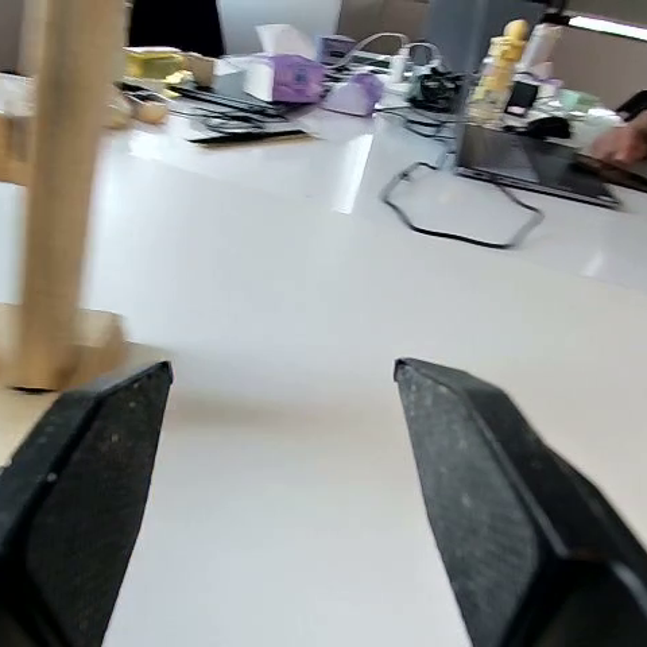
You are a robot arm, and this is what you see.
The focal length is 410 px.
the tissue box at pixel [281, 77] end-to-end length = 141 mm
